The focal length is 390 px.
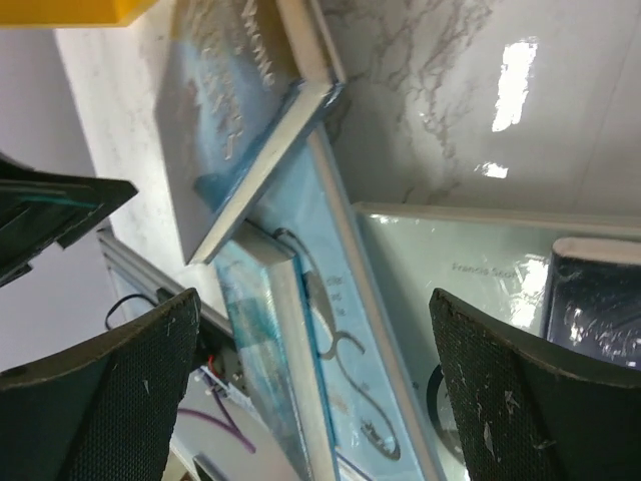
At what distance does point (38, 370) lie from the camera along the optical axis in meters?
0.077

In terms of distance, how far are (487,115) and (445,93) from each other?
0.91 inches

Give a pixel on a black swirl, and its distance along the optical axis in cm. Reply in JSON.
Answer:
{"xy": [345, 312], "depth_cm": 20.4}

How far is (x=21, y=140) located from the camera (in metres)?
0.539

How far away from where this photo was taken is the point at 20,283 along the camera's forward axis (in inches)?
24.03

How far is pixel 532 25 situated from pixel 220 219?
0.186 metres

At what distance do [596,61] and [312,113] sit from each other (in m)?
0.108

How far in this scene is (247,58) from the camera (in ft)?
0.577

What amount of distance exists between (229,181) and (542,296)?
16.1 centimetres

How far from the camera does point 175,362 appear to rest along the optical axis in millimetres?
121

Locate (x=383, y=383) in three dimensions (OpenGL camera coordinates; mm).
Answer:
(31, -69, -190)

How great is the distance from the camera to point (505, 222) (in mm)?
161

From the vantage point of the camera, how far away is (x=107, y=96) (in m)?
0.445

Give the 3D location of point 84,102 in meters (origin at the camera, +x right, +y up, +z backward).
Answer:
(-0.300, 0.178, -0.498)

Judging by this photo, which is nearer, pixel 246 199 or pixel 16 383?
pixel 16 383

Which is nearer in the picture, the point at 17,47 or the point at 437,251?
the point at 437,251

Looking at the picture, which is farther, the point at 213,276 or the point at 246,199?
the point at 213,276

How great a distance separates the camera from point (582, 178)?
16.1 cm
